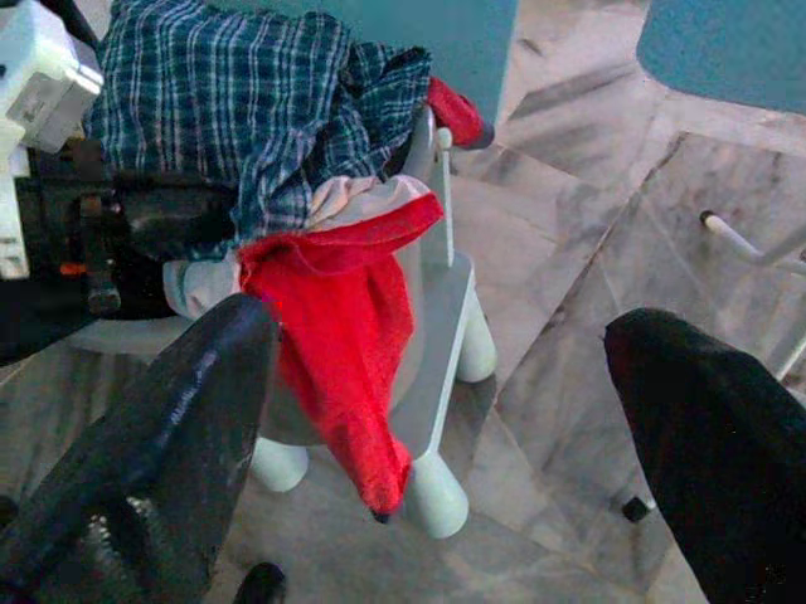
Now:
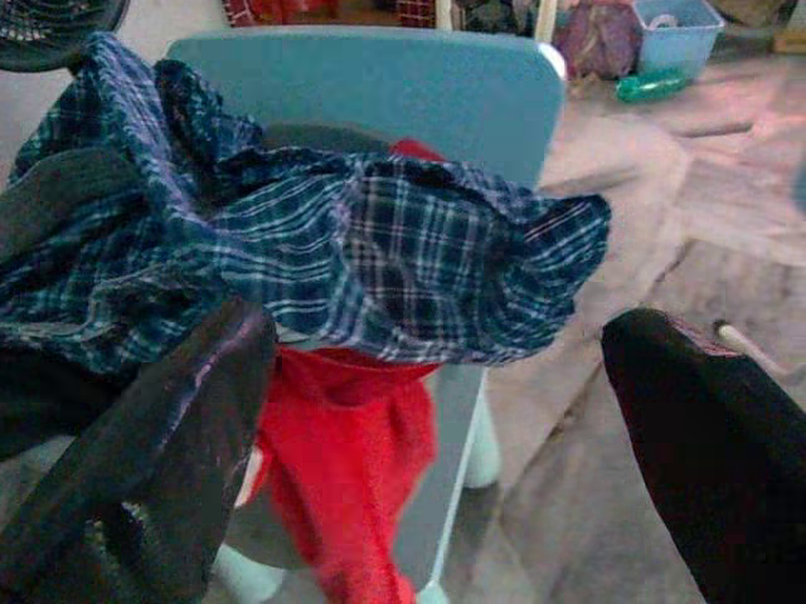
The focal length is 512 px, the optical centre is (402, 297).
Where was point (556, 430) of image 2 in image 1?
[548, 326]
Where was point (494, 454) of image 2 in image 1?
[491, 352]
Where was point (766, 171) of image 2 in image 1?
hidden
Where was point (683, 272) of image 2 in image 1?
[673, 167]
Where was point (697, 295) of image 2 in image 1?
[686, 189]
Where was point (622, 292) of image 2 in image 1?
[613, 191]
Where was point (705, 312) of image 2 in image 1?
[693, 207]
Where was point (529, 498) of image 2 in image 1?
[524, 387]
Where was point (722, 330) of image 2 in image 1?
[708, 220]
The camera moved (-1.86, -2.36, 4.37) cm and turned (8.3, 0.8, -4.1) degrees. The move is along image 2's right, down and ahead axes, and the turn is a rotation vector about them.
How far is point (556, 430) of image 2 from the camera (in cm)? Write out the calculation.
Match in image 1: (548, 326)
Lens distortion: small
Corrected for the turn = (548, 326) rotated by (-8.3, -0.8, 4.1) degrees = (538, 412)
Parallax in x = 538 − 556 = -18 px
Pixels from centre = 538 − 402 = 136 px
Depth = (focal length × move right − pixels from centre × move ahead) ÷ parallax = (512 × (-1.86) − 136 × 4.37) ÷ (-18) = (-952.32 − 594.32) ÷ (-18) = -1546.64 ÷ (-18) = 85.9 cm
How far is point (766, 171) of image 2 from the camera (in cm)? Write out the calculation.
Match in image 1: hidden, so can't triangulate
Estimated depth ≈ 129.7 cm
